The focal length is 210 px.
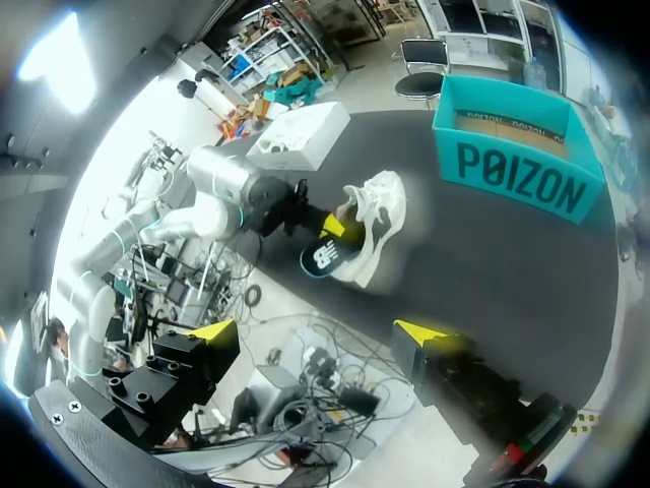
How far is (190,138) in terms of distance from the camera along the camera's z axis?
3674mm

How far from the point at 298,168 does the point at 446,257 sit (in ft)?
1.904

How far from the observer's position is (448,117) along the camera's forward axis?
414 mm

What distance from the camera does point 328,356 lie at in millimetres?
1040

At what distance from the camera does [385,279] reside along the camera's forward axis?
43.2 cm

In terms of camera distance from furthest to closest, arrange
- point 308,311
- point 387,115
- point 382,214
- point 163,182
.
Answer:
point 163,182, point 308,311, point 387,115, point 382,214

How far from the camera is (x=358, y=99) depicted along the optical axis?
2257 mm

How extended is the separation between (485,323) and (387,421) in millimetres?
857

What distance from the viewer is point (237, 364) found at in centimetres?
152.0

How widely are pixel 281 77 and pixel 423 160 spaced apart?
11.394ft

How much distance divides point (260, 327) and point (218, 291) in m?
0.703

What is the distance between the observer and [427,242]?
41.1 centimetres

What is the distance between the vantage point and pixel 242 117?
13.415 ft

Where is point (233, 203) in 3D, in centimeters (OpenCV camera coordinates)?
(-18.4, -9.2, 43.5)

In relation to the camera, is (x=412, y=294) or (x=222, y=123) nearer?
(x=412, y=294)

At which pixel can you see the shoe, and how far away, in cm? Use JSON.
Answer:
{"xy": [378, 214], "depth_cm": 41.5}

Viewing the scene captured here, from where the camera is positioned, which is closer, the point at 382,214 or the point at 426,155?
the point at 382,214

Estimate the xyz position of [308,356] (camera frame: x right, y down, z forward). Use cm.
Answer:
(-5.5, 62.4, 110.7)
